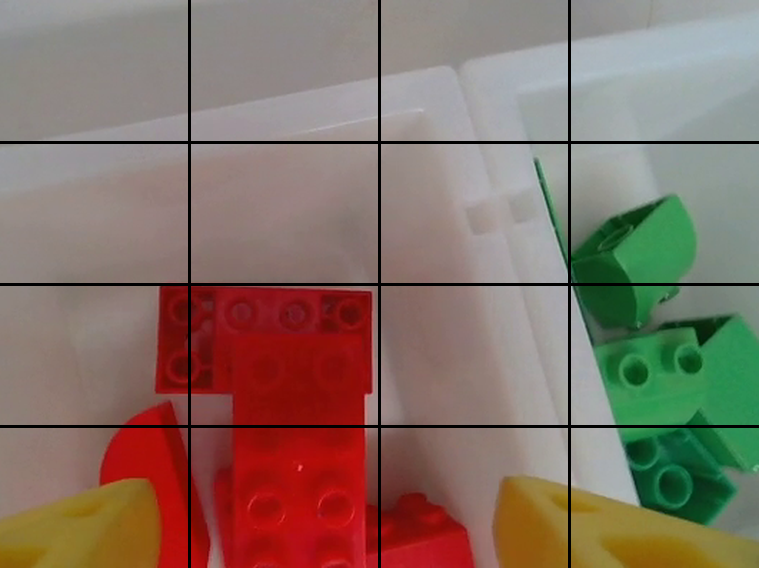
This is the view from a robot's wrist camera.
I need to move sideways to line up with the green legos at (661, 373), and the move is 3.4 in right.
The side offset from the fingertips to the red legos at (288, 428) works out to 0.3 in left.
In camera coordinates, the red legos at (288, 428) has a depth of 5.2 in.
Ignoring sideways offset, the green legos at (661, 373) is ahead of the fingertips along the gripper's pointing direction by 2.1 in.
